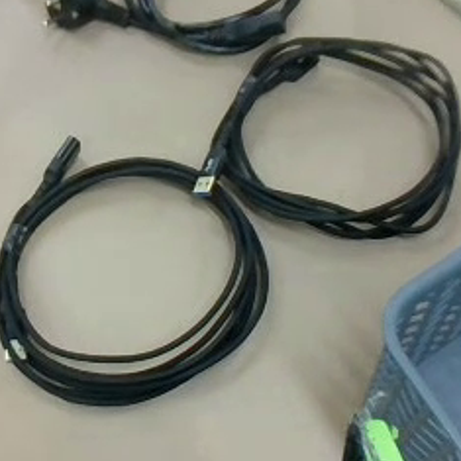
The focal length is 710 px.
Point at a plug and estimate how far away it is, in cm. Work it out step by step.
Location: (75, 4)
Edge pixels: (46, 7), (112, 2)
Size in pixels = sqrt((112 - 46)^2 + (7 - 2)^2) = 66 px
True size: about 5.3 cm
Depth = focal length * true size / size in pixels = 710 * 5.3 / 66 = 57.0 cm
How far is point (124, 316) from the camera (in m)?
0.43
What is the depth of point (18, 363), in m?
0.41
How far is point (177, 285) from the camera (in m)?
0.44
